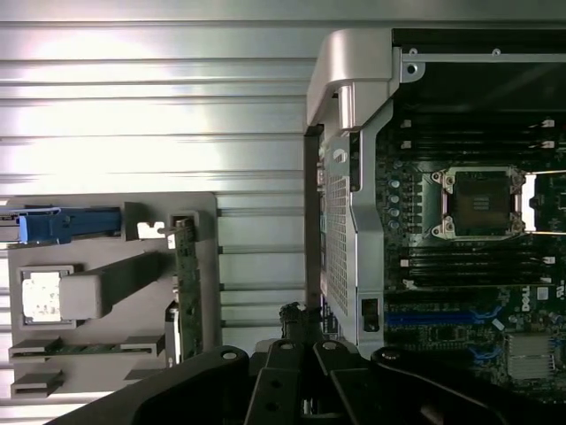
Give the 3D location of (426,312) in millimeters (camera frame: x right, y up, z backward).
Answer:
(149, -98, -356)

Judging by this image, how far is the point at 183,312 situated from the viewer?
296mm

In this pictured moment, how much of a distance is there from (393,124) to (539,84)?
121mm

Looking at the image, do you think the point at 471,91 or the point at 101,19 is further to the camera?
the point at 101,19

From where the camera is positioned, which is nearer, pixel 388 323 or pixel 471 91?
pixel 471 91

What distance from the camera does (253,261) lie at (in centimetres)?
37.3

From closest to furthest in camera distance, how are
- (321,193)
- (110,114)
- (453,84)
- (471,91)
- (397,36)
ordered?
(397,36)
(453,84)
(471,91)
(321,193)
(110,114)

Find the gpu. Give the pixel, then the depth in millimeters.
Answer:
(184, 283), 295 millimeters

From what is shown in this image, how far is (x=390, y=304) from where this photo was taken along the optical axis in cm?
35.6

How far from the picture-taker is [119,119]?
1.199 feet

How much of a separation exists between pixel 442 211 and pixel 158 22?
1.161ft

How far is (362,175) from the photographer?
0.219m

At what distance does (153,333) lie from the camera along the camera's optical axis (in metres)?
0.367

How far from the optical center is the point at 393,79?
8.05 inches

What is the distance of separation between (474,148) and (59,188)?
1.429 ft

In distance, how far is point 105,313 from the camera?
0.764 feet

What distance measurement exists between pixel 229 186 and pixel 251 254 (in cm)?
7.6

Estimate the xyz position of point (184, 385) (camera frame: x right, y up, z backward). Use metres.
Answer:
(-0.024, -0.042, -0.086)
